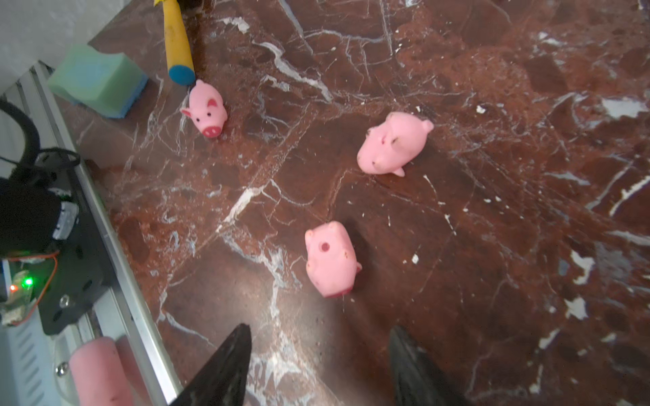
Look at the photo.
(1) Is the green sponge lost if only the left half of the frame is kept?
A: no
B: yes
Solution: A: no
(2) Which half, bottom or top, does the green sponge occupy after the frame is given a three-quarter turn clockwise?
A: bottom
B: top
Solution: A: bottom
(3) Say someone nudges the marble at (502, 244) straight away from the middle of the picture. Would it slide right or left?
A: right
B: left
Solution: A: right
(4) Within the frame, could more equal-width items be lined up side by side to the left of the marble than to its right?
A: yes
B: no
Solution: A: yes
(5) If detections are sorted by top-left-origin y in ascending order, which comes first, the marble or the pig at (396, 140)?
A: the marble
B: the pig
Solution: B: the pig
